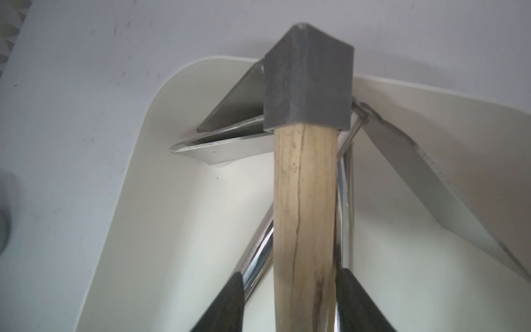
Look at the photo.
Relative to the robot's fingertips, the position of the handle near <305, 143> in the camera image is higher.
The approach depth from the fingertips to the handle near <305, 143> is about 0.5 centimeters.
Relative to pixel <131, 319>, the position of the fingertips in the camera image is higher.
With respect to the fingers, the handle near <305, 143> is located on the right.
